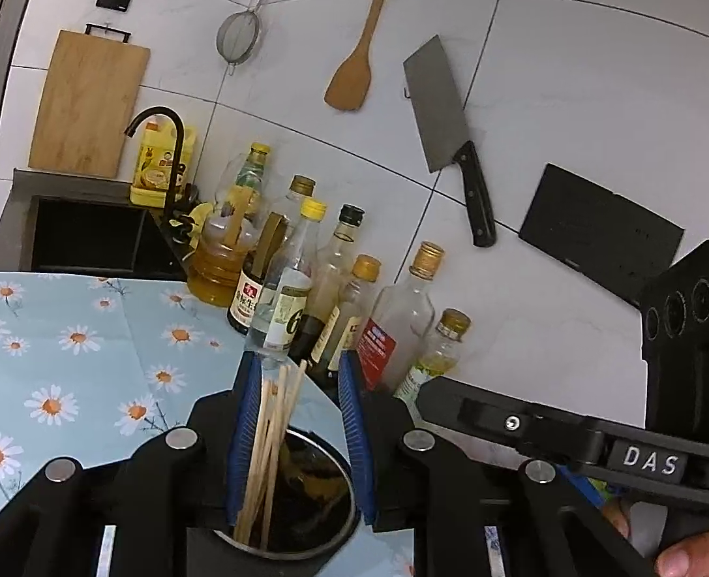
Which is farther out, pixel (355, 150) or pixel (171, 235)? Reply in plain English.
When pixel (355, 150) and pixel (171, 235) are compared by camera distance, the farther is pixel (171, 235).

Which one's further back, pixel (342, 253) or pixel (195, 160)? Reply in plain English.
Between pixel (342, 253) and pixel (195, 160), the greater distance from the camera belongs to pixel (195, 160).

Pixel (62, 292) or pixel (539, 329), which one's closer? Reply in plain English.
Of pixel (539, 329) and pixel (62, 292), the camera is closer to pixel (539, 329).

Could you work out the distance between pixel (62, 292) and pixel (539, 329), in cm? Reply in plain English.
Between pixel (62, 292) and pixel (539, 329), the distance is 65.1 centimeters.

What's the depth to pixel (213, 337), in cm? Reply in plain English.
The distance from the camera to pixel (213, 337) is 58.2 centimeters.

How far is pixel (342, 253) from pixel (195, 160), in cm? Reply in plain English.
The estimated distance from pixel (195, 160) to pixel (342, 253) is 71.4 centimeters.

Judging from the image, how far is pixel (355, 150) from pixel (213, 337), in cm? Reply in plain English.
The distance from pixel (355, 150) to pixel (213, 337) is 36.4 centimeters.

